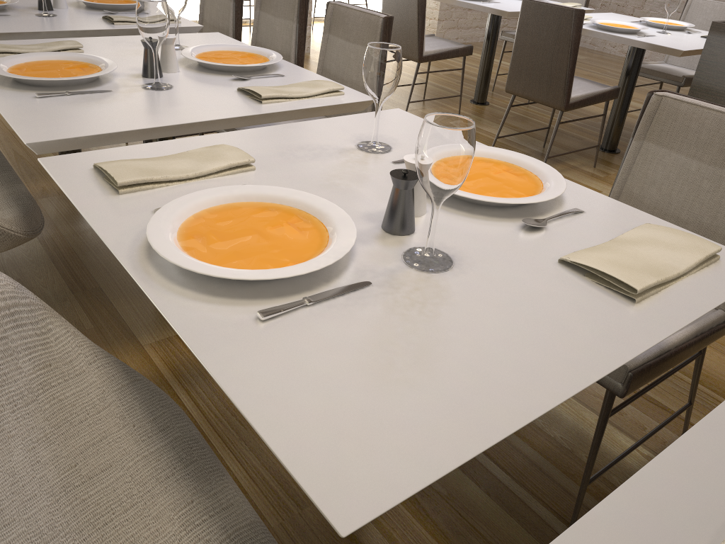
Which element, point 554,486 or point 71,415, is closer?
point 71,415

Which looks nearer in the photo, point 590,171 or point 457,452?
point 457,452

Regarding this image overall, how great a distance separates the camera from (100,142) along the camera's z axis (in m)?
1.40

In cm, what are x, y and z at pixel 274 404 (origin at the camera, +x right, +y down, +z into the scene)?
(-10, 17, 68)

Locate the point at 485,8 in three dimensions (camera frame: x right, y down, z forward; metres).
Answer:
(0.79, -1.53, 4.03)

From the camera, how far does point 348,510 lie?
1.88 ft

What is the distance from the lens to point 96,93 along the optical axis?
5.36ft

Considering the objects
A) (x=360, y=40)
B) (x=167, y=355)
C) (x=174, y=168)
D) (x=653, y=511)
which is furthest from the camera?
(x=360, y=40)

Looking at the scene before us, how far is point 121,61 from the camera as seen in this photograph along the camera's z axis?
195 centimetres

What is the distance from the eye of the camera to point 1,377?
1.01 m

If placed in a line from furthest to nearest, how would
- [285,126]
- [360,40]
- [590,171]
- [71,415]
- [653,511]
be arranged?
[590,171] → [360,40] → [285,126] → [71,415] → [653,511]

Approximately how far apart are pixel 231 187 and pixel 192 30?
5.70 ft

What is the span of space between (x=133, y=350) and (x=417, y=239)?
121cm

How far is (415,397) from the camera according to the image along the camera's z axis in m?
0.71

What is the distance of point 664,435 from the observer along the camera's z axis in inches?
70.3

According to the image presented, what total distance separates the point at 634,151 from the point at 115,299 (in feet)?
5.52

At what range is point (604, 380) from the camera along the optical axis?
129cm

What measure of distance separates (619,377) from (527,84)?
2.47 meters

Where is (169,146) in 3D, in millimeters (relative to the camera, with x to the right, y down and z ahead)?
(-412, -211, 1339)

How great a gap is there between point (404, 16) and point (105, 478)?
3.65 m

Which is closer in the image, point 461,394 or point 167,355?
point 461,394

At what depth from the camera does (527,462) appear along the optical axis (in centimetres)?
165

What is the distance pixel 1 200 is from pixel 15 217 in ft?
0.62
